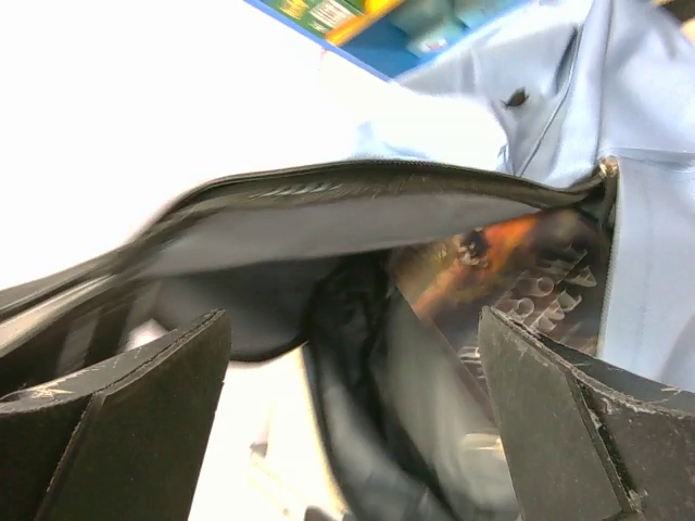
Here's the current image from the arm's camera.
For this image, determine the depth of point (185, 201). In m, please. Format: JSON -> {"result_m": 0.157}
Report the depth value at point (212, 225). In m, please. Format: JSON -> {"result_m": 0.166}
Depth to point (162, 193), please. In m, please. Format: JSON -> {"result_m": 0.631}
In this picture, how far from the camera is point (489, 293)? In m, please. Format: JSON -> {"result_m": 0.325}
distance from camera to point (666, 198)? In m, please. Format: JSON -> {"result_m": 0.232}
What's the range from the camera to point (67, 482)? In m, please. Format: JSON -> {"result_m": 0.067}
